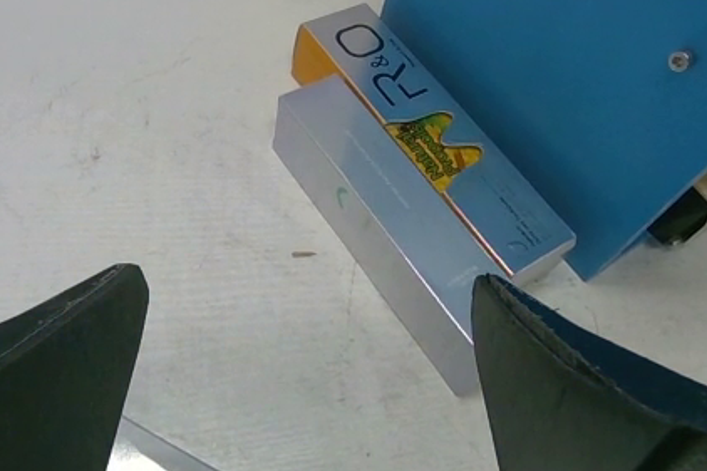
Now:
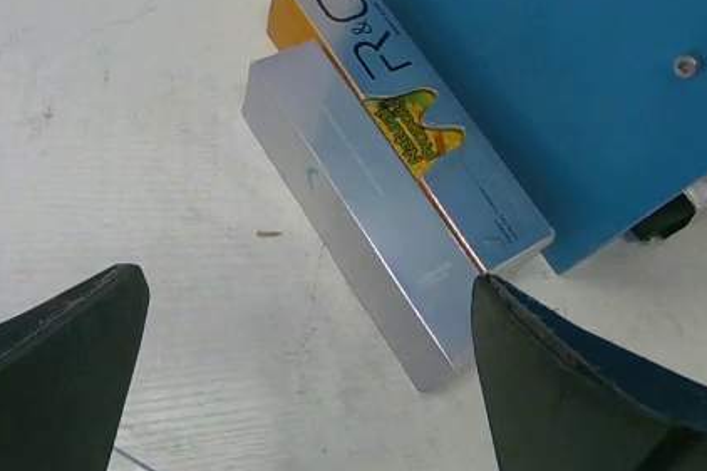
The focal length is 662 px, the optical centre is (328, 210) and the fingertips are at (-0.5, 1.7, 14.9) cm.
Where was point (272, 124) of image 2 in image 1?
[301, 152]
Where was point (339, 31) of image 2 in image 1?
[358, 65]
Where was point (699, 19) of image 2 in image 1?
[691, 17]
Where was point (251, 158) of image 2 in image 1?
[283, 187]
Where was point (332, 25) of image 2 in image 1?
[352, 61]
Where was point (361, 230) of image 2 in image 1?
[391, 242]
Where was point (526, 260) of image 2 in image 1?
[551, 266]
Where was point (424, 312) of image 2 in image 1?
[457, 315]
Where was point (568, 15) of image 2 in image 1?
[569, 30]
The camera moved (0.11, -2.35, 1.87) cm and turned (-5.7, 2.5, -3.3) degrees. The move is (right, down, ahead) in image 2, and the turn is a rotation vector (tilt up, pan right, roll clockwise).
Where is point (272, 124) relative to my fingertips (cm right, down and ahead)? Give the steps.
Same point in image 1: (301, 152)
Lens distortion: small
Without the rotation = (301, 152) rotated by (5.7, -2.5, 3.3) degrees = (277, 82)
Disparity in y = 82 - 124 = -42 px
Pixels from centre = 82 - 210 = -128 px
Depth = (focal length × move down - pixels from centre × move ahead) / disparity = (662 × (-2.35) - (-128) × 1.87) / (-42) = (-1555.7 - (-239.36)) / (-42) = -1316.34 / (-42) = 31.3 cm
Right of the camera = (x - centre x) × depth / focal length = (272 - 328) × 31.3 / 662 = -2.6 cm
Down from the camera = (y - centre y) × depth / focal length = (124 - 210) × 31.3 / 662 = -4.1 cm
Offset = (right, down, depth) - fingertips = (-2.6, -4.1, 31.3) - (-0.5, 1.7, 14.9) = (-2.1, -5.8, 16.4) cm
Between the fingers? no
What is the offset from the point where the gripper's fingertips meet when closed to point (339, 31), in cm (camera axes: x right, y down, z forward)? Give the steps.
Same point in image 1: (358, 65)
Lens distortion: small
Without the rotation = (358, 65) rotated by (5.7, -2.5, 3.3) degrees = (340, -4)
Disparity in y = -4 - 31 = -35 px
Pixels from centre = -4 - 210 = -214 px
Depth = (focal length × move down - pixels from centre × move ahead) / disparity = (662 × (-2.35) - (-214) × 1.87) / (-35) = (-1555.7 - (-400.18)) / (-35) = -1155.52 / (-35) = 33.0 cm
Right of the camera = (x - centre x) × depth / focal length = (339 - 328) × 33.0 / 662 = 0.5 cm
Down from the camera = (y - centre y) × depth / focal length = (31 - 210) × 33.0 / 662 = -8.9 cm
Offset = (right, down, depth) - fingertips = (0.5, -8.9, 33.0) - (-0.5, 1.7, 14.9) = (1.0, -10.6, 18.1) cm
Between the fingers? no
